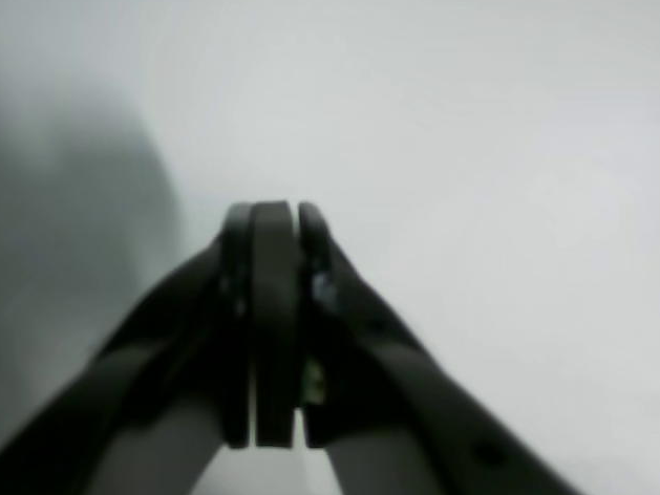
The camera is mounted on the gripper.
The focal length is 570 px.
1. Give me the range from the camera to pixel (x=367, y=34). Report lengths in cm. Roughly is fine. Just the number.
17
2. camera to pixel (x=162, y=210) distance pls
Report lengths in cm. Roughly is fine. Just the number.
18
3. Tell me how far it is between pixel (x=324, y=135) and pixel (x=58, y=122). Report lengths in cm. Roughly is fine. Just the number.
9
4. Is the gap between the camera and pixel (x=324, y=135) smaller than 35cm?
yep
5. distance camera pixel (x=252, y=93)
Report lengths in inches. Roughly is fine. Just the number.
7
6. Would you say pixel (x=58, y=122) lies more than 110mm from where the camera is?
yep
